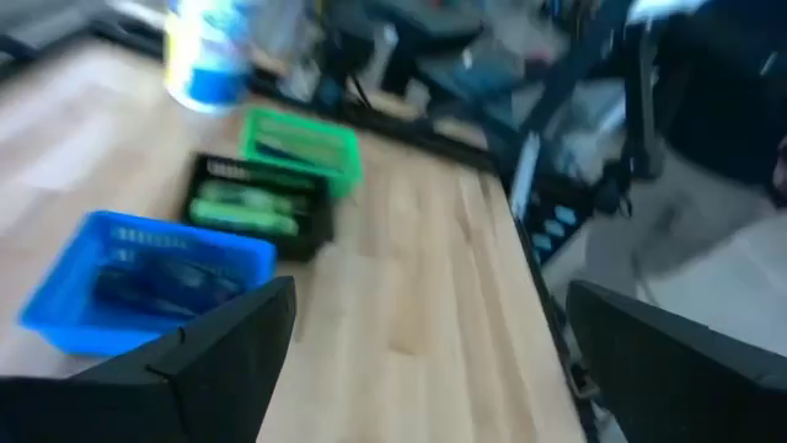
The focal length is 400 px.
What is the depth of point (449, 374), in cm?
44.0
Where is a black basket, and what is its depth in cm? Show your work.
Position in the image: (299, 246)
Endpoints: (187, 191), (332, 225)
Span in the image = √((332 − 187)² + (225 − 191)²) = 149 px
Physical span ≈ 16.1 cm
Distance from the camera = focal length × physical span / span in the image = 400 × 16.1 / 149 = 43.2 cm
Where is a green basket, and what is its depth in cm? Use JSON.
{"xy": [317, 143], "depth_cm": 60.8}
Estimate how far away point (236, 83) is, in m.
0.607
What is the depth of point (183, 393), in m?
0.060
